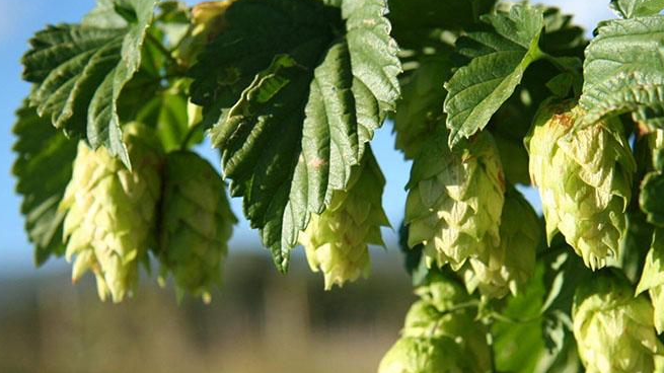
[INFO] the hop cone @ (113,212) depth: 37.7 centimetres
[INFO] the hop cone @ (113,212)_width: 2.7 centimetres
